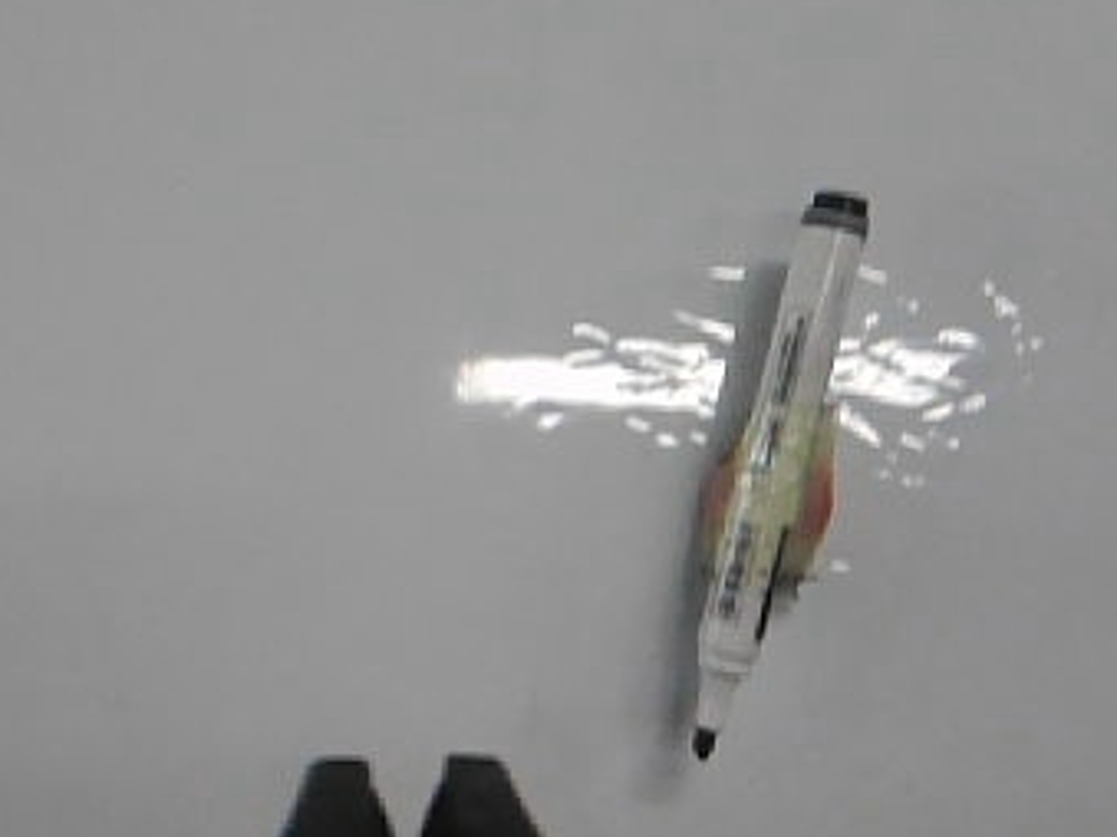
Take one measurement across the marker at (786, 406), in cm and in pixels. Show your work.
True size ≈ 13.4 cm
Opposite edges: (705, 757), (836, 192)
Size in the image = √((836 − 705)² + (757 − 192)²) = 580 px
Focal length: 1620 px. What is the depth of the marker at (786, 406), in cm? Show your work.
Depth = focal length × true size / size in the image = 1620 × 13.4 / 580 = 37.4 cm
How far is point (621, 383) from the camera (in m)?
0.394
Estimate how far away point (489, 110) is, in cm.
39.7
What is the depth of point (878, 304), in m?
0.395
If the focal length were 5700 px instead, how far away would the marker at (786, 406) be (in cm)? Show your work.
Depth = focal length × true size / size in the image = 5700 × 13.4 / 580 = 131.7 cm
